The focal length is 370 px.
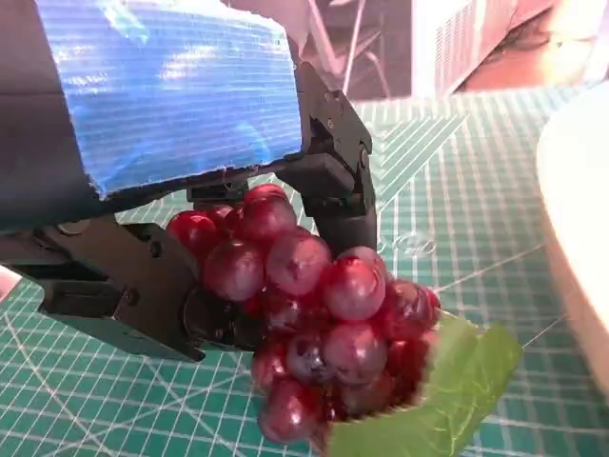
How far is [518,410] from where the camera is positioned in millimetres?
131

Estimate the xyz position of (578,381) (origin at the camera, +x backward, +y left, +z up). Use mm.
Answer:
(-135, -100, -55)

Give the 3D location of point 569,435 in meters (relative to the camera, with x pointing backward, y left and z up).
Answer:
(-0.123, -0.089, -0.068)

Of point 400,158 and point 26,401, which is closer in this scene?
point 26,401

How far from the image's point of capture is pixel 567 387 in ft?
0.440

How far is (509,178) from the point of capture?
22.6 centimetres

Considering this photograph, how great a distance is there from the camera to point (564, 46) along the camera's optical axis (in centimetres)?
233.0

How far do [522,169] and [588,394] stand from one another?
142mm

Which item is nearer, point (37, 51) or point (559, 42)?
point (37, 51)

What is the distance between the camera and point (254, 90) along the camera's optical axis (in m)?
0.066

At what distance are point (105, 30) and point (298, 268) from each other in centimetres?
6.3

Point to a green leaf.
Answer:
[447,401]

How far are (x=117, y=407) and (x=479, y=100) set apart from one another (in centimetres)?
32.6

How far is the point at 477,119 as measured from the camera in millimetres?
284

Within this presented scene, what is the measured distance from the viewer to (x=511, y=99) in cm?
29.9

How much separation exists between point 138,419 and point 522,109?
12.65 inches

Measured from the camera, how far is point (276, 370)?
101 millimetres

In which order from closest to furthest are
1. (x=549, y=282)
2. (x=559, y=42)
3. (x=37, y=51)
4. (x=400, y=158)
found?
(x=37, y=51)
(x=549, y=282)
(x=400, y=158)
(x=559, y=42)
